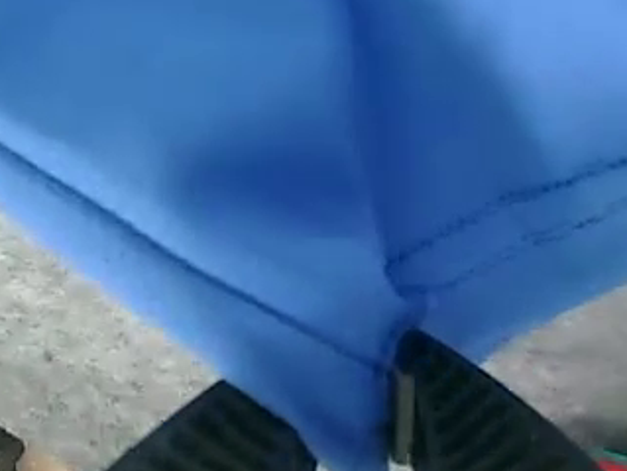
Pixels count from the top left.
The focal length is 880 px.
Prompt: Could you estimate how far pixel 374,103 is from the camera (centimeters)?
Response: The distance between the lens and pixel 374,103 is 15 centimeters.

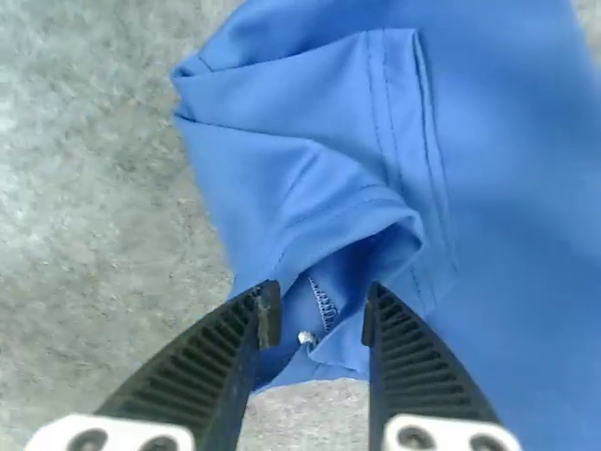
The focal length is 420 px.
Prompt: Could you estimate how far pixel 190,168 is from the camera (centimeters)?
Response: The distance between the lens and pixel 190,168 is 17 centimeters.

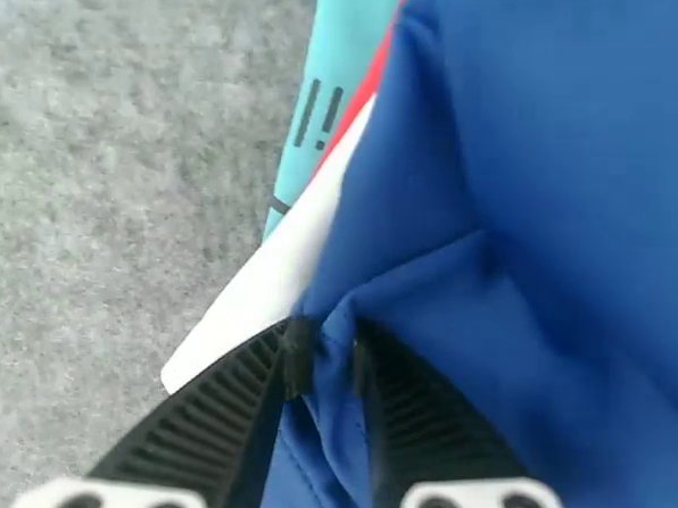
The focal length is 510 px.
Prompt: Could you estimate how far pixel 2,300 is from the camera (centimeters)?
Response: The distance between the lens and pixel 2,300 is 18 centimeters.

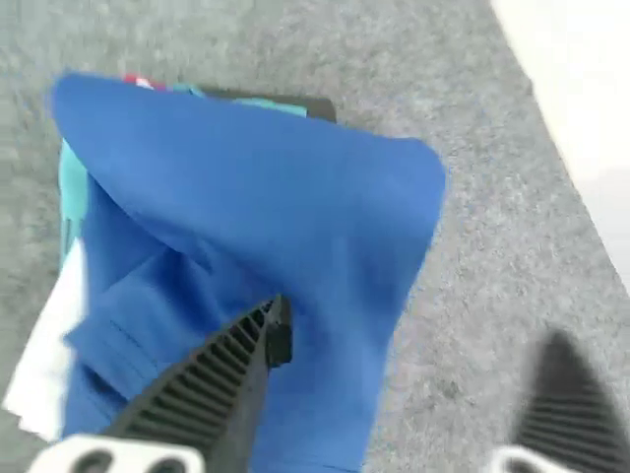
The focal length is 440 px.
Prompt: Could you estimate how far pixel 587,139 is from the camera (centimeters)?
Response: The distance between the lens and pixel 587,139 is 38 centimeters.

